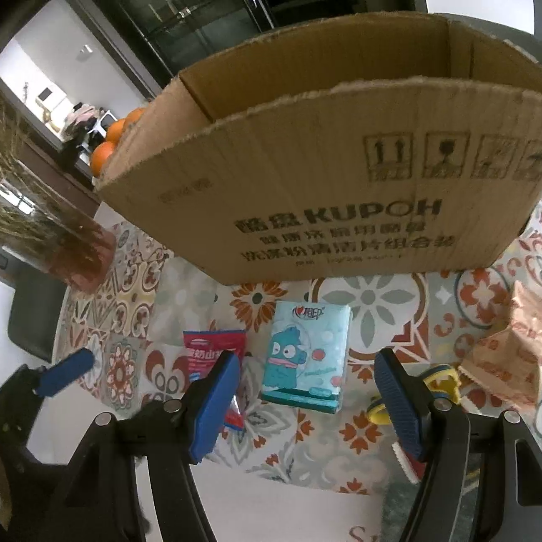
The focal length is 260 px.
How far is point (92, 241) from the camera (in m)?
0.293
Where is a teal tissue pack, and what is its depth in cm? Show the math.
Pixel: (305, 362)
Edge pixels: (299, 406), (313, 303)
Size in pixels = sqrt((313 - 299)^2 + (406 - 303)^2) = 104 px
Actual size ≈ 6.8 cm
Distance = focal length * actual size / size in pixels = 260 * 6.8 / 104 = 17.0 cm
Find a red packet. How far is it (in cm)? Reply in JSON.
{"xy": [205, 347], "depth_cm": 19.4}
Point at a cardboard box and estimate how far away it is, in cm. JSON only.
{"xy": [370, 144], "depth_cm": 7.6}
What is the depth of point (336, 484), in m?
0.145
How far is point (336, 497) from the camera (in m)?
0.140
